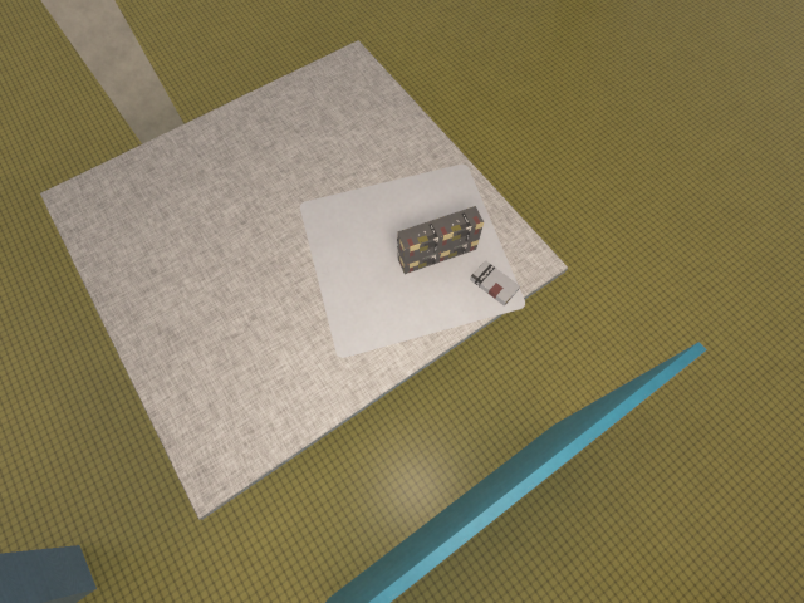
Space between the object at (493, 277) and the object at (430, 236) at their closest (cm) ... 4.3
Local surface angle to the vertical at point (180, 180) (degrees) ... 90
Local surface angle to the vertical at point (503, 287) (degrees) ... 90
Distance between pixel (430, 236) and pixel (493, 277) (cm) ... 19.1
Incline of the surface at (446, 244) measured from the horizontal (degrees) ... 90
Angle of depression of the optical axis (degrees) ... 67
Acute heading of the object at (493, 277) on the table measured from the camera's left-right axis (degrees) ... 42
